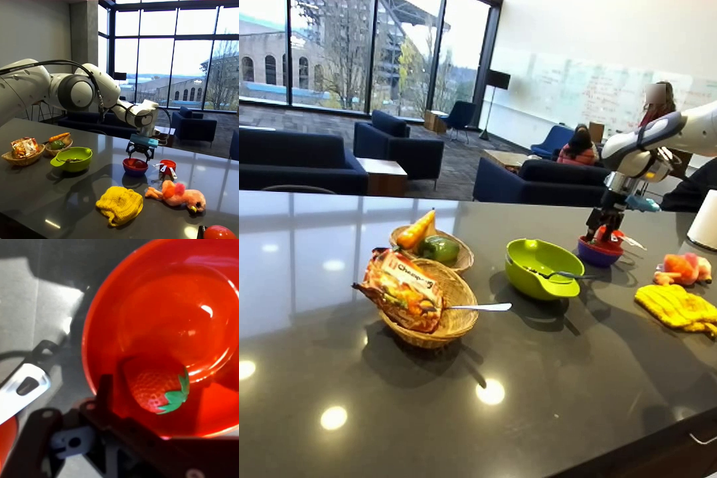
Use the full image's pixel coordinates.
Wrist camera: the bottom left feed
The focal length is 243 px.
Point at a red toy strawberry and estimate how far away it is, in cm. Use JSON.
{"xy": [154, 385], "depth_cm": 16.8}
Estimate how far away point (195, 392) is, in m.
0.197
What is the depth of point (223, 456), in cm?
8.6
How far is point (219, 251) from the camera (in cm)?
15.8
